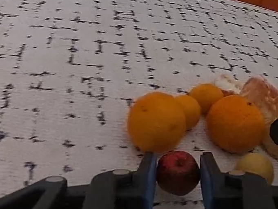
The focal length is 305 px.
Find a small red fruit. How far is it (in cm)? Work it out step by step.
Location: (178, 172)
Opposite edges: (176, 195), (181, 151)
Apparent size = sqrt((181 - 176)^2 + (195 - 151)^2) = 44 px
Real size: about 2.1 cm
Distance from the camera = focal length * real size / apparent size = 305 * 2.1 / 44 = 14.6 cm
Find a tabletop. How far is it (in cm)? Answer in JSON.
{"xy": [40, 60], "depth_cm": 22.7}
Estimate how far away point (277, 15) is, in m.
0.545
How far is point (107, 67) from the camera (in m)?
0.246
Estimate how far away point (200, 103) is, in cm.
23.4
